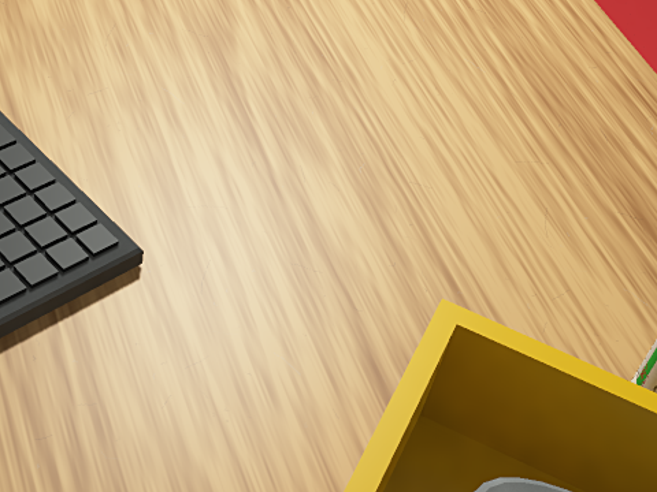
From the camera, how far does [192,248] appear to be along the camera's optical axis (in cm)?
63.5

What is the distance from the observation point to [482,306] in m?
0.644

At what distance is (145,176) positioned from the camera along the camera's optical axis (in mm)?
667

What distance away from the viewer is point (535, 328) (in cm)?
63.9

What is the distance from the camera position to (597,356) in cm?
63.3

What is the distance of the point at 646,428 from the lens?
0.522m

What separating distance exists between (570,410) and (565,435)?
18 mm

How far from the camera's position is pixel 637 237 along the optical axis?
2.321ft

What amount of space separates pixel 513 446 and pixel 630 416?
0.220 ft

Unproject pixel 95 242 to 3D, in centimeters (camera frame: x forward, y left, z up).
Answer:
(60.2, 12.2, 0.2)

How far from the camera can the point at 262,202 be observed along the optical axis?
2.196 ft

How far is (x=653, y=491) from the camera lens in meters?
0.546

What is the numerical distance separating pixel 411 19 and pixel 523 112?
0.115 metres

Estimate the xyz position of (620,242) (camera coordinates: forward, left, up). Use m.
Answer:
(0.701, -0.177, 0.002)

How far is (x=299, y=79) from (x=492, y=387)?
0.952 feet

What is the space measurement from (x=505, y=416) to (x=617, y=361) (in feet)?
0.358

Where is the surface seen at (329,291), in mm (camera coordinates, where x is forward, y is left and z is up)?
(631, 0, -25)
